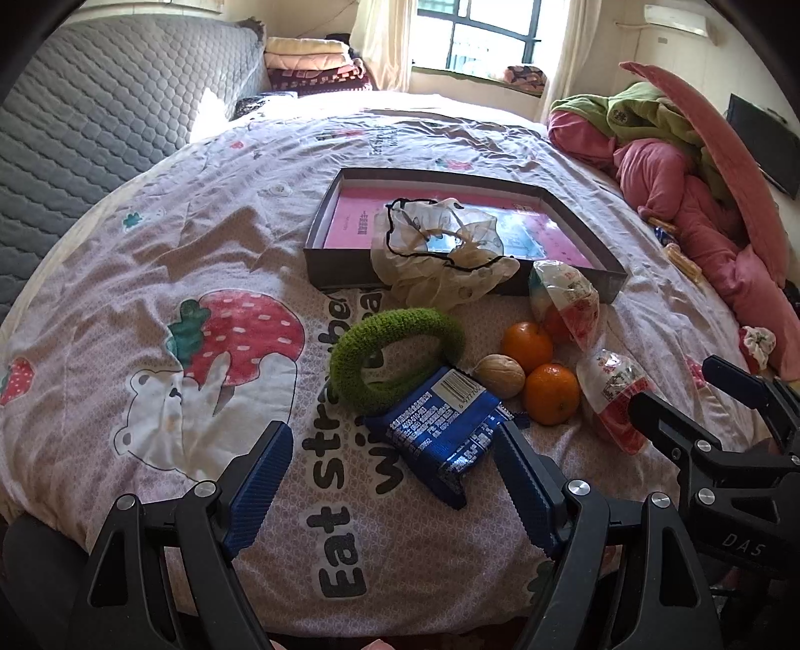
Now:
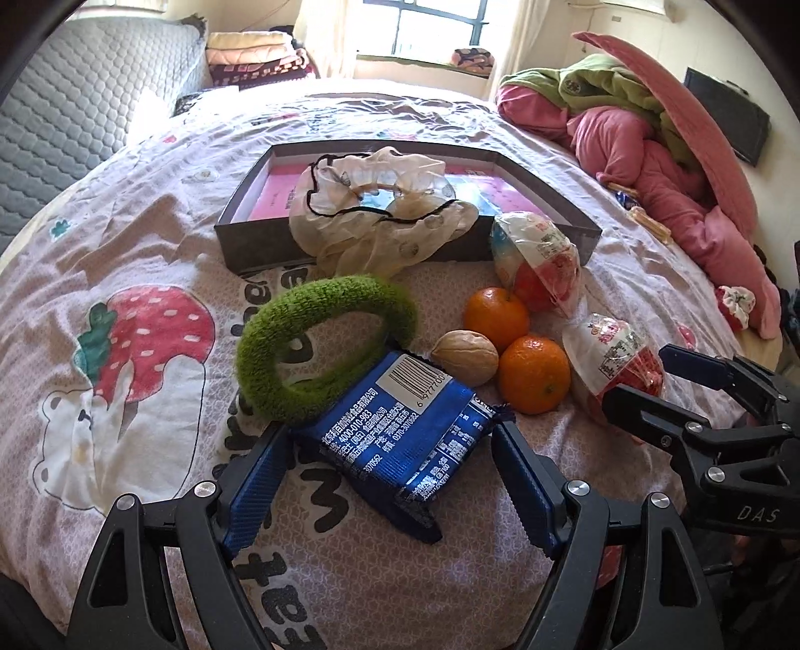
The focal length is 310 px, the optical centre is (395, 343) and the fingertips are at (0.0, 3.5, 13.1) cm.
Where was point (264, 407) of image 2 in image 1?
[349, 398]
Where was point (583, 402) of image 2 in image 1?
[589, 419]
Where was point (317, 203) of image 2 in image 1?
[393, 242]
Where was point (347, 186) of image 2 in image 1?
[417, 229]
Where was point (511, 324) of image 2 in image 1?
[537, 353]
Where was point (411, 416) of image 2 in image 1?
[454, 414]
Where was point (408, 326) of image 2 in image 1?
[458, 349]
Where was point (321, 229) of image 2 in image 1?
[397, 266]
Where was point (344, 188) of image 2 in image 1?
[414, 230]
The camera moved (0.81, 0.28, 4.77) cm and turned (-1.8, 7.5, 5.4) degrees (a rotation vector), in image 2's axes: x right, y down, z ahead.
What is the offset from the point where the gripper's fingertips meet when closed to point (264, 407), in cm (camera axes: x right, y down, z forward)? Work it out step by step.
In image 1: (349, 398)
Lens distortion: too large to triangulate
Depth by eye ~ 11.1 cm
Right of the camera ~ -5.1 cm
Down from the camera ~ 2.5 cm
Offset = (right, down, depth) - fingertips = (-5.1, 2.5, 11.1) - (0.0, 3.5, 13.1) = (-5.1, -1.0, -2.0) cm
Between the fingers? no
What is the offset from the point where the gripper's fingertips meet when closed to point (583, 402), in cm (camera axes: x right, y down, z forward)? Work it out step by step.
In image 1: (589, 419)
Lens distortion: too large to triangulate
Depth by eye ~ 13.8 cm
Right of the camera ~ 9.8 cm
Down from the camera ~ 3.1 cm
Offset = (right, down, depth) - fingertips = (9.8, 3.1, 13.8) - (0.0, 3.5, 13.1) = (9.8, -0.4, 0.7) cm
Between the fingers? no
